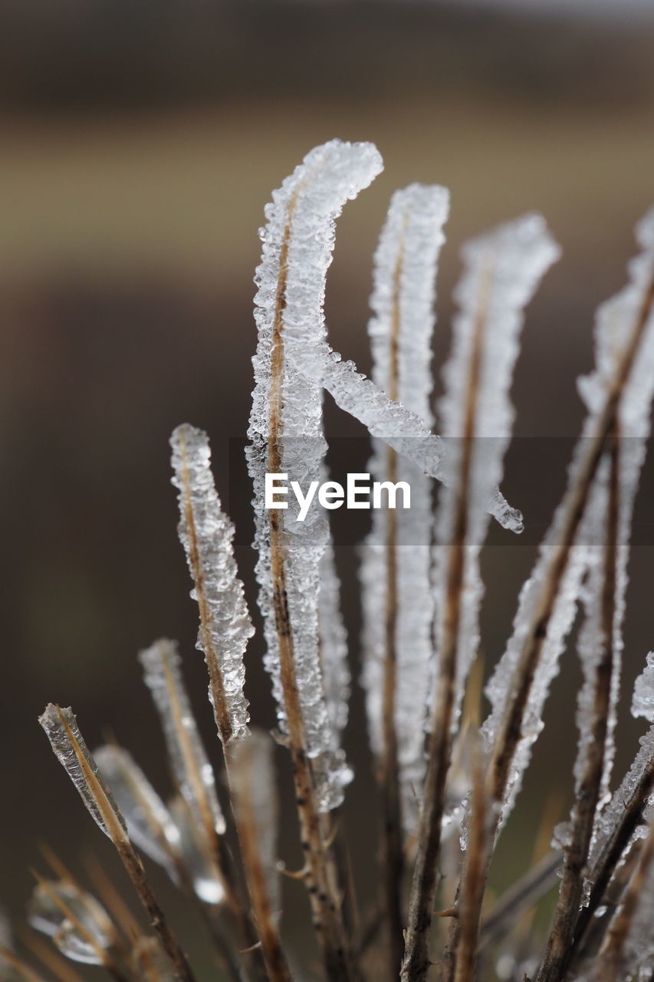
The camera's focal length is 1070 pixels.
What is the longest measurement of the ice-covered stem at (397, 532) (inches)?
I'd say 3.2 in.
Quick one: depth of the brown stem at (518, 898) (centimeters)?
Around 12.4 cm.
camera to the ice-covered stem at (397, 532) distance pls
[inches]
About 4.3 in.
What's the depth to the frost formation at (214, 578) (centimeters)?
It's roughly 9.5 cm from the lens.
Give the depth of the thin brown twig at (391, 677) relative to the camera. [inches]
About 4.4 in from the camera.
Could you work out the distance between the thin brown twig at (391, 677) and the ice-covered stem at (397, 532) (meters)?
Estimated: 0.015 m.
